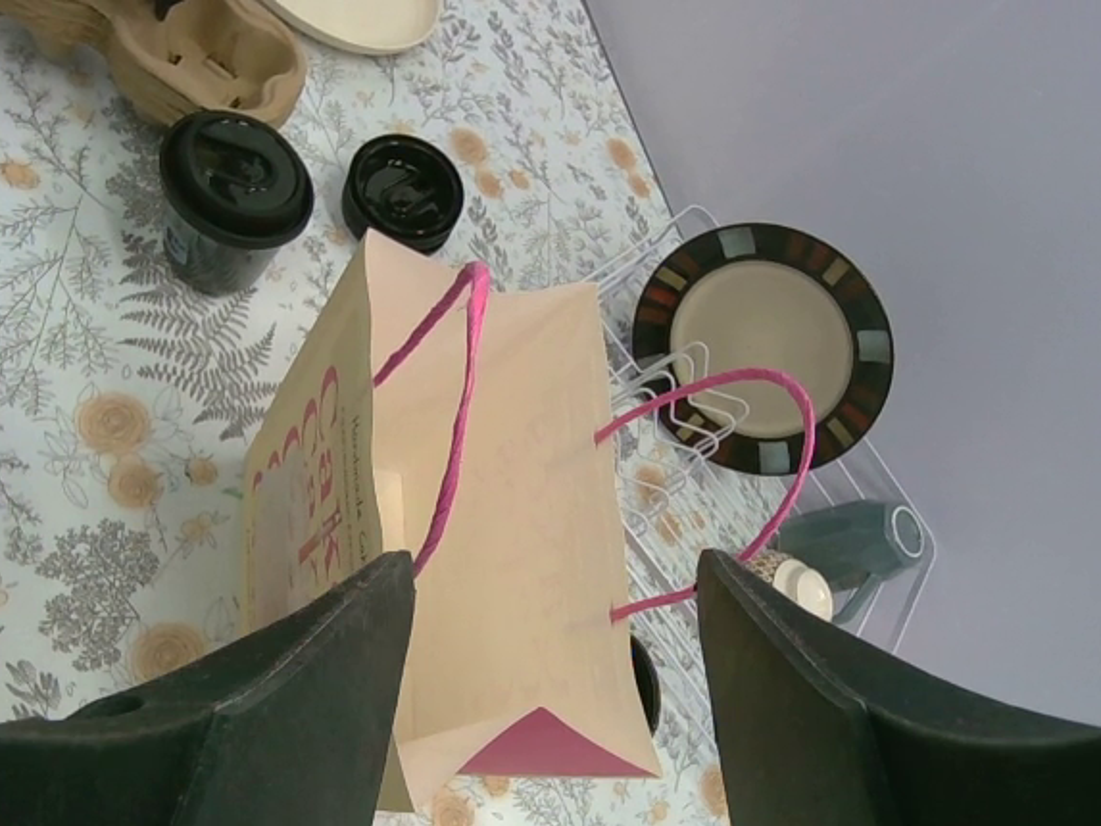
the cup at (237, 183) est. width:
3 inches
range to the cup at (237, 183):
17 inches
